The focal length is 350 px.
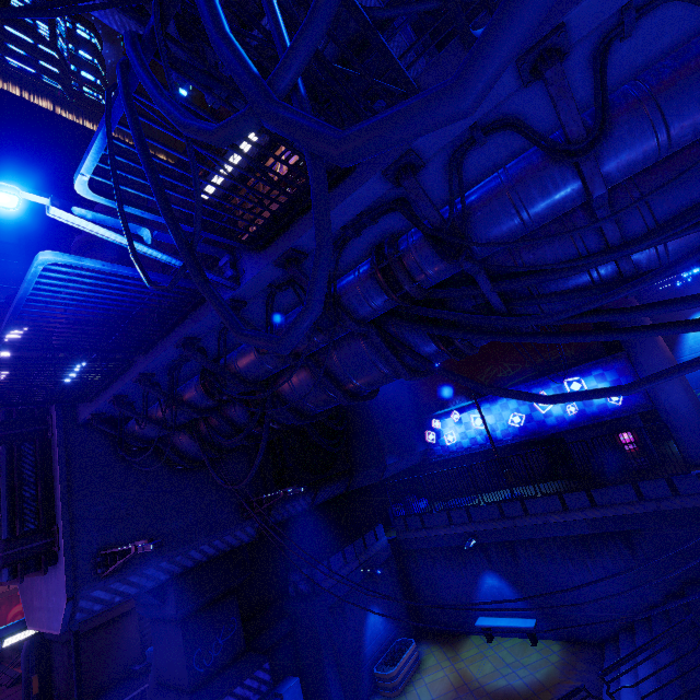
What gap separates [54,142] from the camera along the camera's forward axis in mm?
62875

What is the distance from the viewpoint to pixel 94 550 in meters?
9.02

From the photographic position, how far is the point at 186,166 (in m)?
42.3

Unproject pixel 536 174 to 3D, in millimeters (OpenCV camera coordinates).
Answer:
(2102, -1979, 3945)

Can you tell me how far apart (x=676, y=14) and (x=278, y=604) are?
18.4 m

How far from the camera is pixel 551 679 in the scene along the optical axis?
1200 centimetres

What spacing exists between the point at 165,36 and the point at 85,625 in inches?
1250

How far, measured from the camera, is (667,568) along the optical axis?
11953mm

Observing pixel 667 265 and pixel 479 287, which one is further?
pixel 479 287

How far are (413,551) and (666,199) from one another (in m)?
18.0

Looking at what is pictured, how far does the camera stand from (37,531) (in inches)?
347

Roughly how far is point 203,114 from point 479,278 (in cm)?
377

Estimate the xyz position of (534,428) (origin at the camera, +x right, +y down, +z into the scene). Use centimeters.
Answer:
(1069, 454, 2030)

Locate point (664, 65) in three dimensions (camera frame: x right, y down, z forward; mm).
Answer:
(3015, -2732, 3355)

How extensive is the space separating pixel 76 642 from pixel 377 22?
18648 mm

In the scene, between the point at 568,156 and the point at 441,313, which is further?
the point at 441,313

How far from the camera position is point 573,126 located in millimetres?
3340

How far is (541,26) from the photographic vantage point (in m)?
3.00

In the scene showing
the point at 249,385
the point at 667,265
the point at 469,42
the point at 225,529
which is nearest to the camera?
the point at 469,42

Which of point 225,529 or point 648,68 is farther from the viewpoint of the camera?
point 225,529

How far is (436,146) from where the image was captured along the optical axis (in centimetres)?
385

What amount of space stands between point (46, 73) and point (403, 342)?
385 feet

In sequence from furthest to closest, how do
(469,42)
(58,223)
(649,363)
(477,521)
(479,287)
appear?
(58,223) > (649,363) > (477,521) > (479,287) > (469,42)
